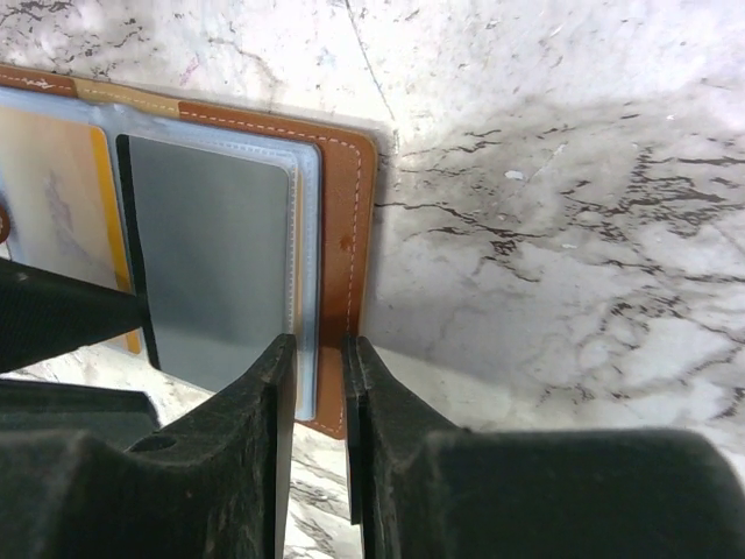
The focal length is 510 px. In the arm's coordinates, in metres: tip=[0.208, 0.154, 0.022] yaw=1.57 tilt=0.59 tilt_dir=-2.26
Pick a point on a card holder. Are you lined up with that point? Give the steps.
Card holder: at (348, 151)
Spot straight below the gripper: (330, 334)
Gap right in the picture ≈ 0.007 m
Gap up in the picture ≈ 0.056 m
Picture right, in the arm's axes = (cos(yaw), sin(yaw)) = (cos(1.57), sin(1.57)) = (0.001, 1.000)
Picture up, in the arm's axes = (-sin(yaw), cos(yaw)) = (-1.000, 0.001)
Move = gap right * picture right + gap up * picture up = 0.007 * (0.001, 1.000) + 0.056 * (-1.000, 0.001) = (-0.056, 0.007) m
New position = tip + move = (0.208, 0.154) + (-0.056, 0.007) = (0.152, 0.161) m
Length of the move = sqrt((-0.056)^2 + 0.007^2) = 0.056 m
Lined up (within 0.02 m)? 0.056 >= 0.02, so no
